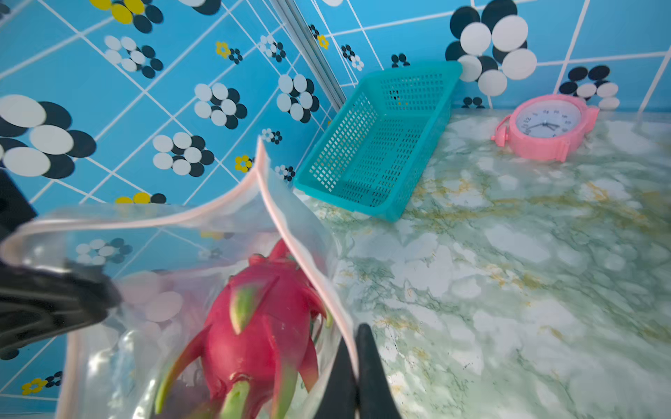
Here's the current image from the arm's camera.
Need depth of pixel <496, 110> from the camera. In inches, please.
19.8 inches
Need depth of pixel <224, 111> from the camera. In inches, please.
22.6 inches
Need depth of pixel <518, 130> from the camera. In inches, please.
15.8 inches
